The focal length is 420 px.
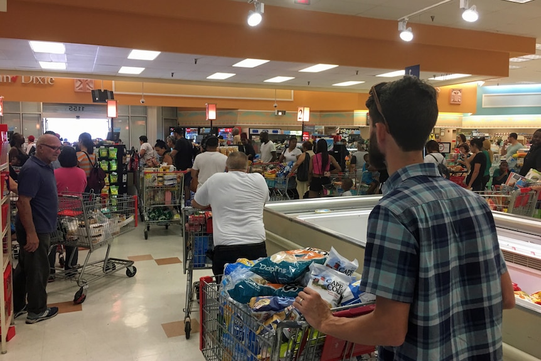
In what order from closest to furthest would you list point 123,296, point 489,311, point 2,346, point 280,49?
point 489,311, point 2,346, point 123,296, point 280,49

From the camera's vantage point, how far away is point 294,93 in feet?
57.9

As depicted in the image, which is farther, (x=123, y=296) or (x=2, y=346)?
(x=123, y=296)

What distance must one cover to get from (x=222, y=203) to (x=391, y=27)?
21.1ft

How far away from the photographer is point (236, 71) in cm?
1067

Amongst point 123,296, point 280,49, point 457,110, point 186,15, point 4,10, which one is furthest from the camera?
point 457,110

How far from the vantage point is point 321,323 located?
1174mm

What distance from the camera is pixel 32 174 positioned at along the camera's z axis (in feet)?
12.2

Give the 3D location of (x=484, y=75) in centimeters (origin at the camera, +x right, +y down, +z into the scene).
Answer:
(519, -256, 1016)

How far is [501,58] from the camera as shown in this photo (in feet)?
33.2

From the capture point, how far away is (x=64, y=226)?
178 inches

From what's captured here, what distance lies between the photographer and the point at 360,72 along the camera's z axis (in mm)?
10664

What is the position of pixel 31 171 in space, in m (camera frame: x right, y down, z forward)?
(-2.12, -0.08, 3.71)

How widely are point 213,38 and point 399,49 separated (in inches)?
162

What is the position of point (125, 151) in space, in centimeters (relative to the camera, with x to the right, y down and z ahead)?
(-318, -63, 916)

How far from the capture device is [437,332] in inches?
41.7

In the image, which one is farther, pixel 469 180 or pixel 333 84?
pixel 333 84

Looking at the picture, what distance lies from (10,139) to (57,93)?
23.8 feet

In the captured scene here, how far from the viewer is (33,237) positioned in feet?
12.1

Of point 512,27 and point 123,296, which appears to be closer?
point 123,296

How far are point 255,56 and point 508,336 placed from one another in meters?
7.19

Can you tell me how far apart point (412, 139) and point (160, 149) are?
27.6 ft

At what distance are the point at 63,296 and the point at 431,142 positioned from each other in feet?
19.4
